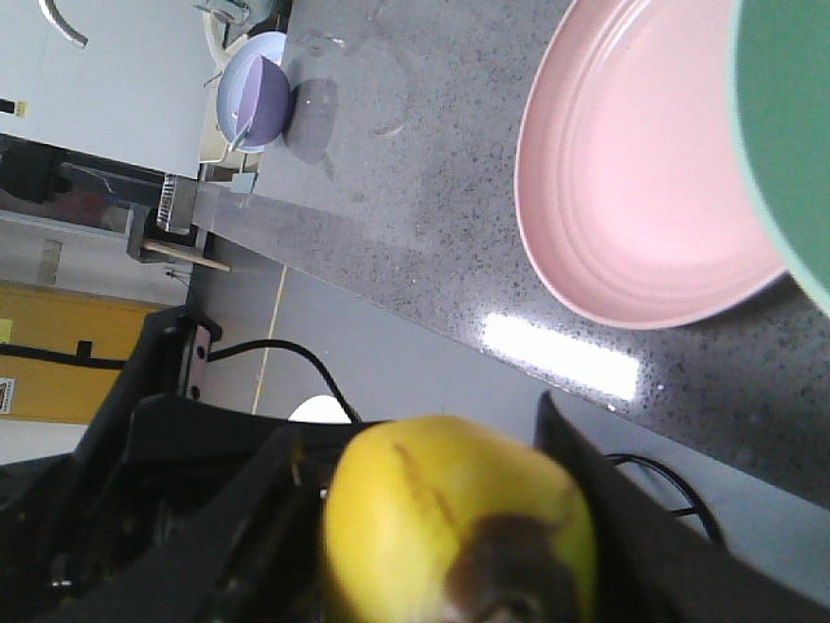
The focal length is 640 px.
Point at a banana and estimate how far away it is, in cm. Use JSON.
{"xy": [454, 525], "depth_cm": 7.4}
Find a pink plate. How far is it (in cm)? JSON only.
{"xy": [643, 236], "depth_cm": 30.5}
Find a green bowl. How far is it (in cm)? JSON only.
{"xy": [782, 35], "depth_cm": 17.4}
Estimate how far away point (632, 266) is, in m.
0.30
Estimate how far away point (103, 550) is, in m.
0.17
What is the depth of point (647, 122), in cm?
31.7
